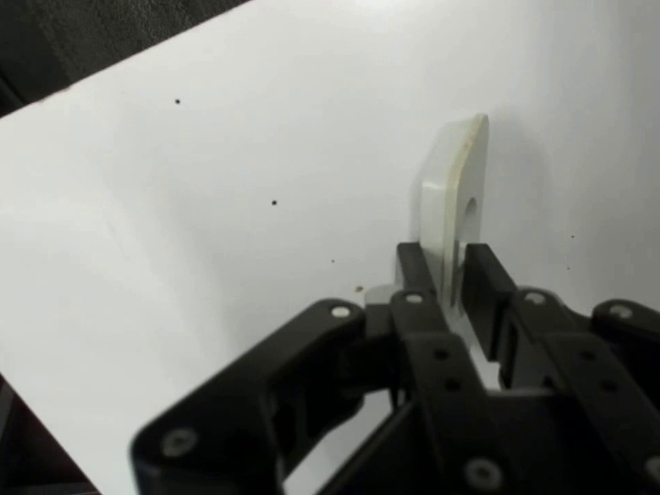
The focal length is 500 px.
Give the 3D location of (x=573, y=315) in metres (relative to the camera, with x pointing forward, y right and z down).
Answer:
(0.123, 0.061, 0.017)

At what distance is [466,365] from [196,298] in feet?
0.427

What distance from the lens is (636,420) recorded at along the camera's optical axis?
7.5 cm

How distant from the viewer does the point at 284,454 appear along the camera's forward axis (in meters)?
0.092

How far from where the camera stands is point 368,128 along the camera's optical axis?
0.173m

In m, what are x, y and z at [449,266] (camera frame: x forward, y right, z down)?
(0.169, 0.041, 0.006)

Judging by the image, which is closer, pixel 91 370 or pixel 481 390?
pixel 481 390

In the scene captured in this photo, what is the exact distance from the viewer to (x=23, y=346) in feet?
0.679

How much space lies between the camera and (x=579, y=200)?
17.9 cm

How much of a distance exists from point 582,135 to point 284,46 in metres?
0.106

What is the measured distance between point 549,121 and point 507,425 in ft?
0.409

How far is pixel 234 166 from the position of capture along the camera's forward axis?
17.9 centimetres

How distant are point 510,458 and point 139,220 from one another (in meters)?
0.156

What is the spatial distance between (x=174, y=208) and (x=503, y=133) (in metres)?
0.120

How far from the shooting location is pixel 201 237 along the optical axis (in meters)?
0.189

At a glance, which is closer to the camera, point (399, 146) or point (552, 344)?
point (552, 344)

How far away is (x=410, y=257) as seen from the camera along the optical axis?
15.4cm

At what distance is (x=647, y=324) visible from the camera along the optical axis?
0.111m

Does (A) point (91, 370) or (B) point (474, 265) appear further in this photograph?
(A) point (91, 370)

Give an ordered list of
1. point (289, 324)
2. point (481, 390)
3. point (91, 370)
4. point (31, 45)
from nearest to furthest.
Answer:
point (481, 390) → point (289, 324) → point (91, 370) → point (31, 45)

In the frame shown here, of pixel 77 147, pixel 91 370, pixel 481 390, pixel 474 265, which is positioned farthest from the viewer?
pixel 91 370

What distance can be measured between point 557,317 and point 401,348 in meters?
0.042

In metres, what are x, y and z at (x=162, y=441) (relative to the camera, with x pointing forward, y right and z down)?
(0.082, -0.027, 0.031)
